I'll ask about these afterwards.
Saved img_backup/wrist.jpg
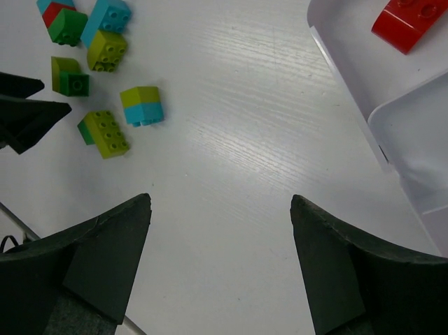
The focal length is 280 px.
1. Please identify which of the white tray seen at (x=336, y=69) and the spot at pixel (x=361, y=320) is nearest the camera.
spot at pixel (x=361, y=320)
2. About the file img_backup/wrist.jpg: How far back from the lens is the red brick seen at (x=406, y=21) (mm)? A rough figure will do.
181
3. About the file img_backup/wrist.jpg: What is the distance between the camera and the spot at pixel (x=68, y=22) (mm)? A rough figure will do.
345
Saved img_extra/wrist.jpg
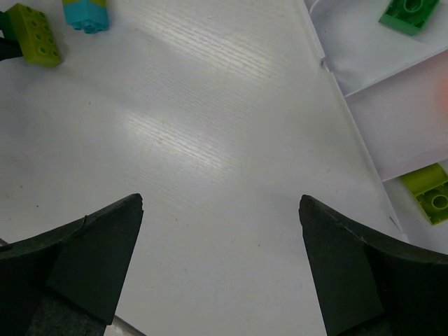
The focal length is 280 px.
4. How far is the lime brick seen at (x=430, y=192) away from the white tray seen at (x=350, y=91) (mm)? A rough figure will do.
113
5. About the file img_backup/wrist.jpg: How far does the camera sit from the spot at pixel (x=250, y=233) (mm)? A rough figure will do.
308
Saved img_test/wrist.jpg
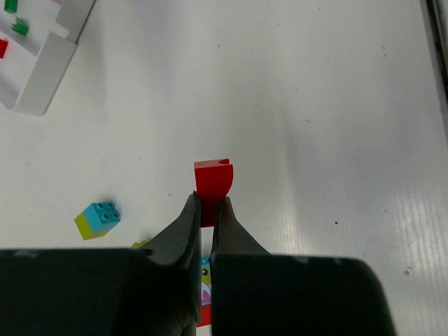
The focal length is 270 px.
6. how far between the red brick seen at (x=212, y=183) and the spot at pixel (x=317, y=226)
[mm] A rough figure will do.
169
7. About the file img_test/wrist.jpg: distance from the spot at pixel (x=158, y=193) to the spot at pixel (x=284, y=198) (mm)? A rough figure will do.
153
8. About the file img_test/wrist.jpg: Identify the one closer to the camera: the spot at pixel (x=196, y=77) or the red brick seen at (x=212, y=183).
red brick seen at (x=212, y=183)
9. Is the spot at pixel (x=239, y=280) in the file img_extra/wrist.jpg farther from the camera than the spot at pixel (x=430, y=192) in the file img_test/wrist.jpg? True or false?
true
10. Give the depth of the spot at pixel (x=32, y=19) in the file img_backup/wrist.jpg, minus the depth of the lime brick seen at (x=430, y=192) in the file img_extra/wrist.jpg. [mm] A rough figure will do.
190
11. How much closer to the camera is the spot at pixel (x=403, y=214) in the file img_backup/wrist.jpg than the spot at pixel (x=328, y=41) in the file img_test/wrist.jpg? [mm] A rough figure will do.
43
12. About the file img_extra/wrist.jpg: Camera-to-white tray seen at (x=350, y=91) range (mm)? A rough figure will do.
256
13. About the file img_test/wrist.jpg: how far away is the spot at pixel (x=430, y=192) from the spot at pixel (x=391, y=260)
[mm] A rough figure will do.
67
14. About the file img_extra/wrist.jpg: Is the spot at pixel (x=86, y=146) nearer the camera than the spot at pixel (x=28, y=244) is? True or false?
false
